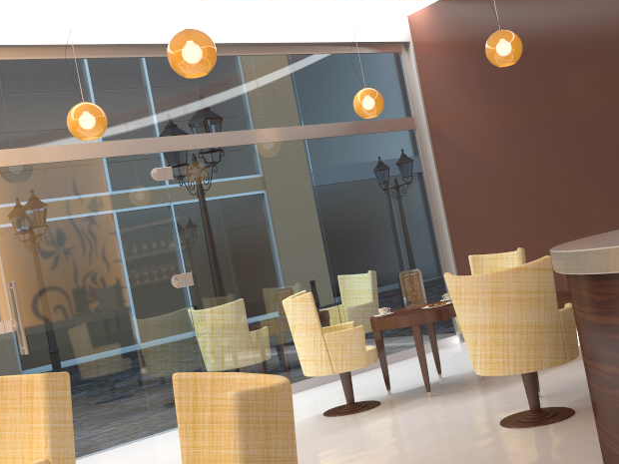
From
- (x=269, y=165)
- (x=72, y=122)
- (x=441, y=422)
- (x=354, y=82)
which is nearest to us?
(x=441, y=422)

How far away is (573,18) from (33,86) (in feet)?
16.1

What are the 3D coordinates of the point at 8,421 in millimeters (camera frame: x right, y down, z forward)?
(-1390, 879, 4206)

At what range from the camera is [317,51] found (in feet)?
31.0

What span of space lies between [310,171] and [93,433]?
3370 mm

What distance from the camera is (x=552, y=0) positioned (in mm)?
8369

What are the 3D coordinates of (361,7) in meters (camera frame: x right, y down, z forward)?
(0.58, -2.47, 9.72)

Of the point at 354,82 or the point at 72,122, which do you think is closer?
the point at 72,122

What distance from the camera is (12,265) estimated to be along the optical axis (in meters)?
7.42

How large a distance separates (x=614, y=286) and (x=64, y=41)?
587cm

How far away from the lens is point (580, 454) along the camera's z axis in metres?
4.53

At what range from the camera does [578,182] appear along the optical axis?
27.6ft

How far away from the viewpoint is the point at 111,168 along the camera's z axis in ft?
26.3

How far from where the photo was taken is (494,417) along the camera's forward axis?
5814 millimetres

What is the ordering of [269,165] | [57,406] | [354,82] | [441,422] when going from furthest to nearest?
[354,82], [269,165], [441,422], [57,406]

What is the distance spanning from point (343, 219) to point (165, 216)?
2.03m

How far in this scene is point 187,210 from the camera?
8.36 meters

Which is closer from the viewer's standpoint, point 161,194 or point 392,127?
point 161,194

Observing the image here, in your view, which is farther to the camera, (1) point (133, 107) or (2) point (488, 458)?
(1) point (133, 107)

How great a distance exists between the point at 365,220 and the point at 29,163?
3545mm

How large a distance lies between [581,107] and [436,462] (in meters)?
4.51

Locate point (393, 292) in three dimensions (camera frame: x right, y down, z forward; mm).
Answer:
(919, 662, 9589)

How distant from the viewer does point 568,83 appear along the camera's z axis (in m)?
8.35
